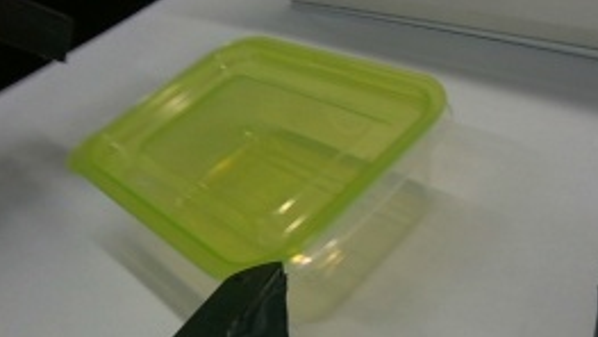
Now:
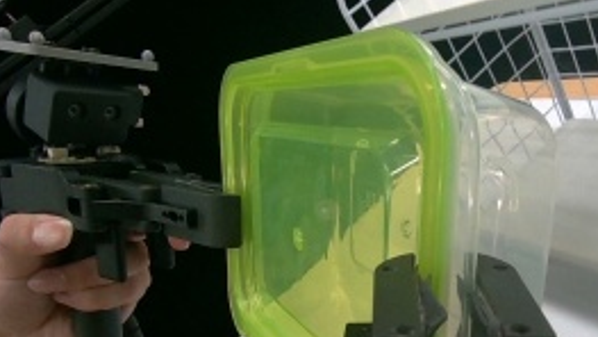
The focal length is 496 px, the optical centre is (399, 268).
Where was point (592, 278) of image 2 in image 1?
[409, 30]
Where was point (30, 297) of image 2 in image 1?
out of view
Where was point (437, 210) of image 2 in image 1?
moved
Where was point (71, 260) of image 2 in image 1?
out of view
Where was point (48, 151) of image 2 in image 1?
out of view
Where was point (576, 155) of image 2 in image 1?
out of view
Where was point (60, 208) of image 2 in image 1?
out of view
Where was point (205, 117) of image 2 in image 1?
out of view
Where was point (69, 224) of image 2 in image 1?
out of view
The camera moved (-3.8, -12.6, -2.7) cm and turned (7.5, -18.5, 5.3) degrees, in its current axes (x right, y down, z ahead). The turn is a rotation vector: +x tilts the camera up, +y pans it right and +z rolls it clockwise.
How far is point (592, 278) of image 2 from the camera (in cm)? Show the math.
Match in image 1: (409, 30)
Lens distortion: small
With the camera's turn undone = (409, 30) rotated by (-7.5, 18.5, -5.3) degrees = (551, 89)
Shift in y = 89 - 278 = -189 px
Pixels from centre = 89 - 268 = -179 px
Depth = (focal length * move down - pixels from centre * move ahead) / shift = (496 * (-12.6) - (-179) * (-2.7)) / (-189) = (-6249.6 - 483.3) / (-189) = -6732.9 / (-189) = 35.6 cm
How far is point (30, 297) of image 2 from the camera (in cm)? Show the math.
Match in image 1: out of view, so can't triangulate
Estimated depth ≈ 27.8 cm
